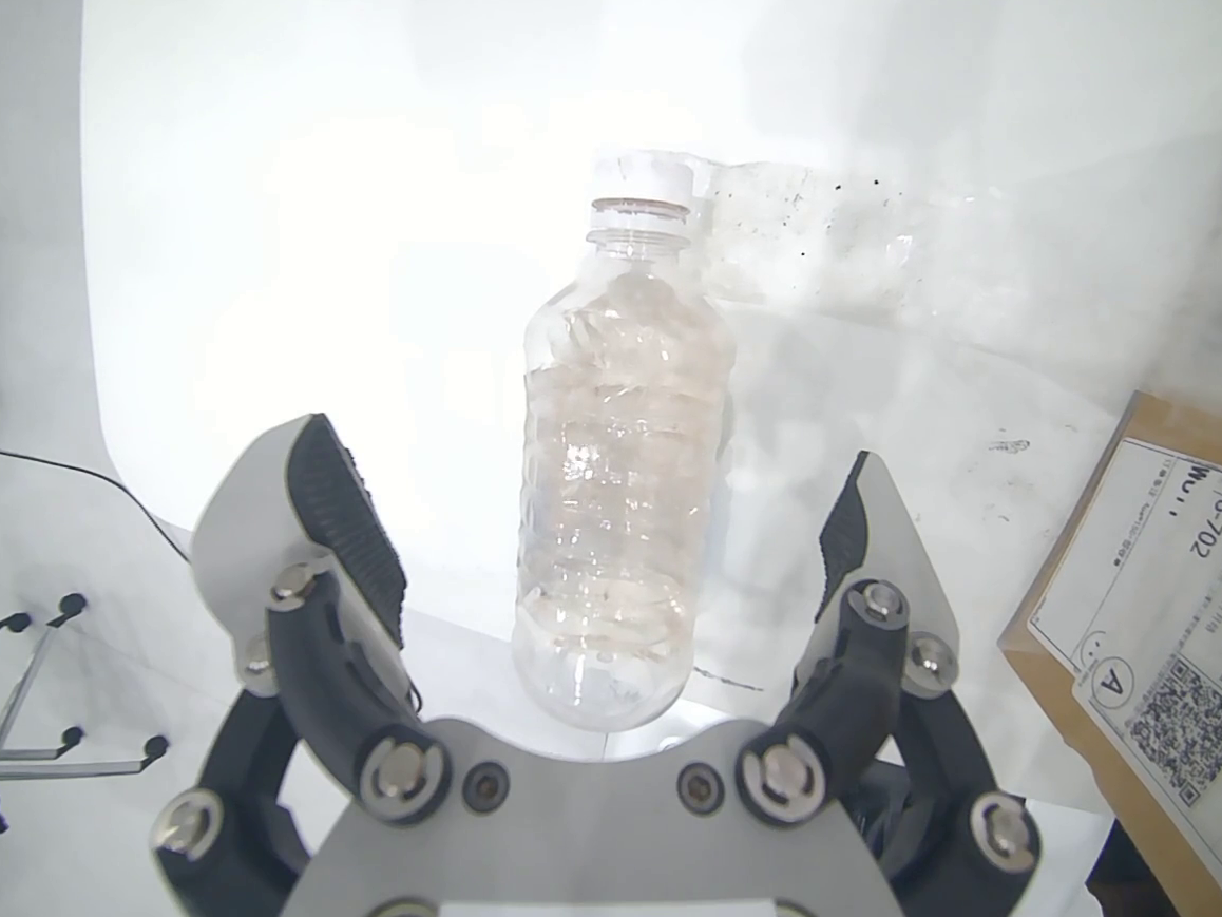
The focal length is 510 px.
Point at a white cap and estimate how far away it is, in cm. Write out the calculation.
Location: (652, 177)
Edges: (595, 173), (693, 182)
Size in the image = sqrt((693 - 595)^2 + (182 - 173)^2) = 98 px
True size: about 2.8 cm
Distance = focal length * true size / size in the image = 510 * 2.8 / 98 = 14.6 cm
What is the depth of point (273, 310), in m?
0.226
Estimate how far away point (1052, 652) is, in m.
0.160
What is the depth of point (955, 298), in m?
0.165
